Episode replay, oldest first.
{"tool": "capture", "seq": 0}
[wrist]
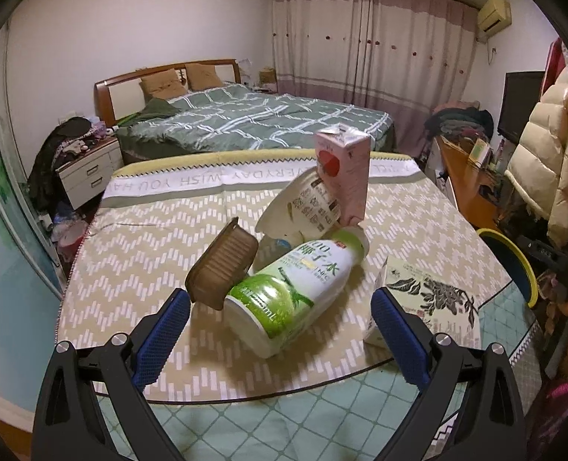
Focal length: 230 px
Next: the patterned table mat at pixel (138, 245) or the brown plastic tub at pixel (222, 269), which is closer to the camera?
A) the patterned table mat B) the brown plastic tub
B
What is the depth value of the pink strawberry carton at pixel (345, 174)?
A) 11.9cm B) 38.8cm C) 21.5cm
C
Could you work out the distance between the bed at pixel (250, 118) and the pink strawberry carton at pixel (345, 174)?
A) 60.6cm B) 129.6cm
B
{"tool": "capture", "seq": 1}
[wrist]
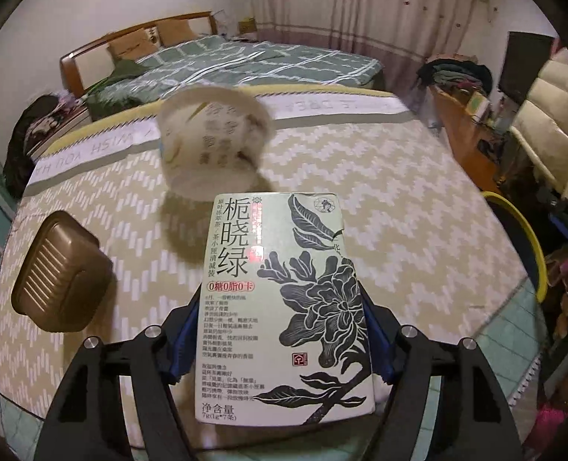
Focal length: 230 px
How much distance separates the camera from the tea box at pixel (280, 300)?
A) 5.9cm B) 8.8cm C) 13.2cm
B
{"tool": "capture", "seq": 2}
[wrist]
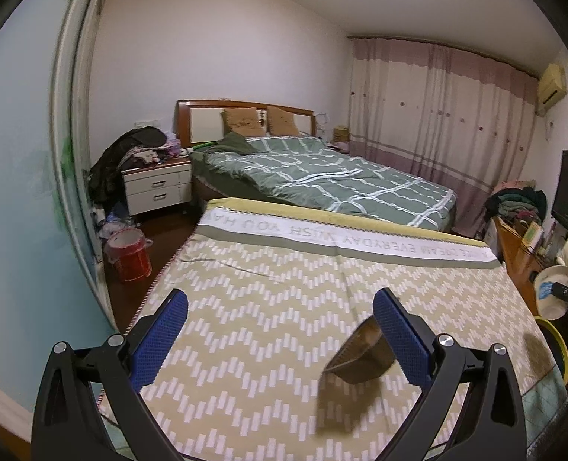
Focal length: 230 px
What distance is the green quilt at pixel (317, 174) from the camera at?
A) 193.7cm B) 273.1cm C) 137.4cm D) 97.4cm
C
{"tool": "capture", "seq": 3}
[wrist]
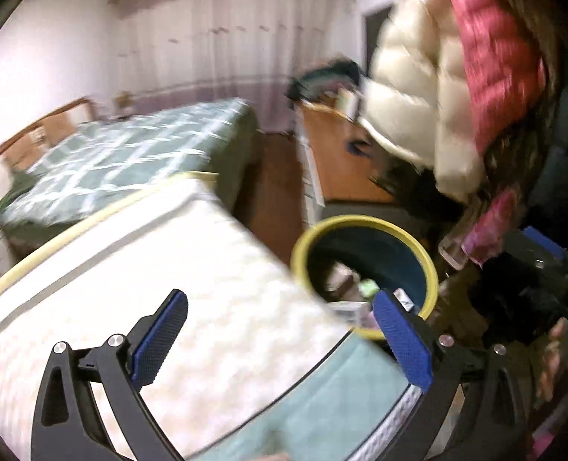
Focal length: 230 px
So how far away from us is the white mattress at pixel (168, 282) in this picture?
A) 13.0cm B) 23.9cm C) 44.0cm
B
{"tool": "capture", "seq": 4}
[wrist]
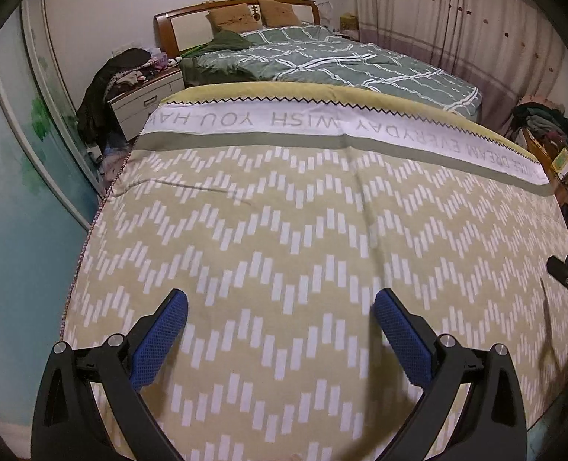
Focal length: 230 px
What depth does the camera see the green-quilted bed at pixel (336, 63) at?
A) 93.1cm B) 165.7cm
A
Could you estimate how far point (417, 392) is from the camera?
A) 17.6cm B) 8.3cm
B
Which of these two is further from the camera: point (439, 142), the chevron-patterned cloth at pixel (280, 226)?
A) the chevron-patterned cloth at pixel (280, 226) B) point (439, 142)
B
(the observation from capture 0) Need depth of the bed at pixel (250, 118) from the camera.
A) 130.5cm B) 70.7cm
A
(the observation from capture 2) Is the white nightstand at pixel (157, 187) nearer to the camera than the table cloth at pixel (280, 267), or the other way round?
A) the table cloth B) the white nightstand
A
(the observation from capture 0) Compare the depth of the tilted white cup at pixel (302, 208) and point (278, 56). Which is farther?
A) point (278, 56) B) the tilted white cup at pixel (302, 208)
A
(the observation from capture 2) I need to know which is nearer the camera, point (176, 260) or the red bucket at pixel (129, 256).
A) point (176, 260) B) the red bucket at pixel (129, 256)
A
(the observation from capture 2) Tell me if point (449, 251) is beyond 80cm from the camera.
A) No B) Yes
A
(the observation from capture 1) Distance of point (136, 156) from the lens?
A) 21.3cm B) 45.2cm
A
